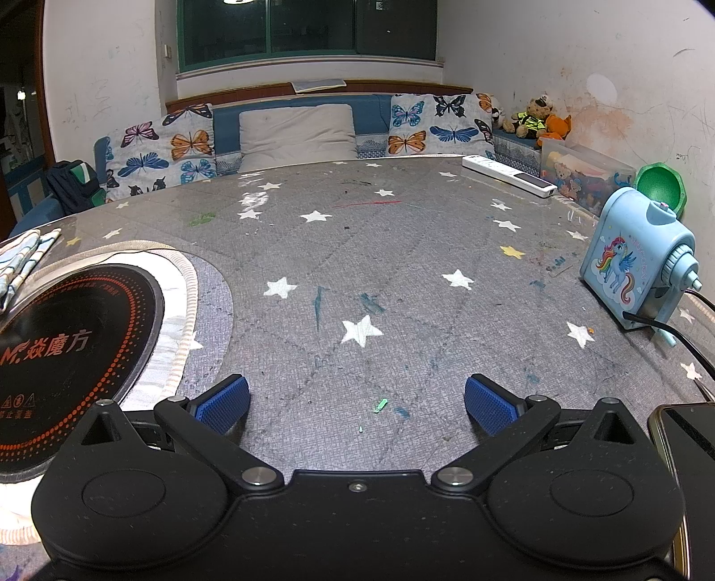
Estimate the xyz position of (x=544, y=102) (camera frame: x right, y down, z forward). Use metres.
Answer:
(0.991, -1.120, 1.368)

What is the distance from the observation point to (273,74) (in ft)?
5.46

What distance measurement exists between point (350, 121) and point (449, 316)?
1648mm

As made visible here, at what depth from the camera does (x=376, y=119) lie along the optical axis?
1618mm

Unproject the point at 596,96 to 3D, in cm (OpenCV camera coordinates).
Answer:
(116.4, -105.5, 110.2)

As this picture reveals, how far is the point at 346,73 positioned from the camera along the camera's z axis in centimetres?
200.3

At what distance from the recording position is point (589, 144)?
4.147 feet

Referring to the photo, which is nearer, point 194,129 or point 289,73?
point 194,129

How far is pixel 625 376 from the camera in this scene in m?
0.16

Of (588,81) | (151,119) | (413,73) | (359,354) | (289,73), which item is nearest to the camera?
(359,354)

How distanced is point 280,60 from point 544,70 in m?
1.58

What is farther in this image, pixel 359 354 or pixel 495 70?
pixel 495 70

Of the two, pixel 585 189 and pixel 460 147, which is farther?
pixel 460 147

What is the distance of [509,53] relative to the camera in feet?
5.00

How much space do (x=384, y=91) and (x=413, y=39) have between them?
3.046 ft

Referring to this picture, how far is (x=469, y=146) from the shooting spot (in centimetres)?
160.3

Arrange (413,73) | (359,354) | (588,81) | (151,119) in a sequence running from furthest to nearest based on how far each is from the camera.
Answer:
(413,73), (151,119), (588,81), (359,354)

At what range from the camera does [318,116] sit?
148.3 cm

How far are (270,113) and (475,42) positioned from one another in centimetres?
162.4

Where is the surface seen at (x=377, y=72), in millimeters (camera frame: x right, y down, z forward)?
(109, -1783, 2071)

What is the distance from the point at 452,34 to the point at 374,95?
4.112 ft

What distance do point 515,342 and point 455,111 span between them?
1.84m

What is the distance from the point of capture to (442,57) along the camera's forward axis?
7.114 feet
